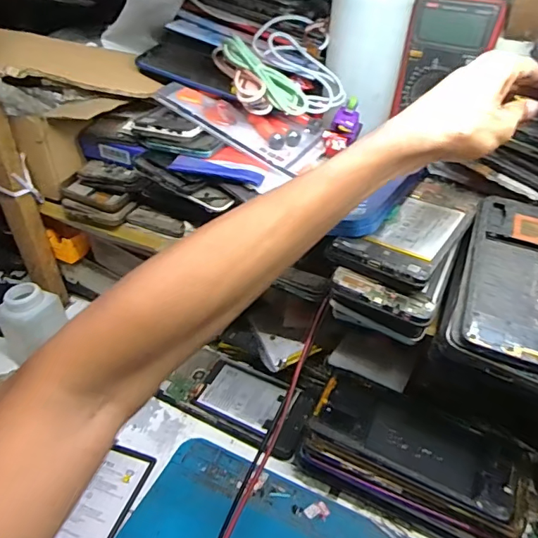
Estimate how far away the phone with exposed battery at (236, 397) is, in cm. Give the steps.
Endpoints: (165, 380), (302, 434)
Real size ≈ 15.1 cm
Apparent size = √((302 − 165)² + (434 − 380)²) = 147 px
Focal length ≈ 470 px
Distance from the camera = focal length × real size / apparent size = 470 × 15.1 / 147 = 48.3 cm
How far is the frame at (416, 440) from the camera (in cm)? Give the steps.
Endpoints: (330, 394), (517, 487)
Real size ≈ 16.7 cm
Apparent size = √((517 − 330)² + (487 − 394)²) = 209 px
Distance from the camera = focal length × real size / apparent size = 470 × 16.7 / 209 = 37.6 cm
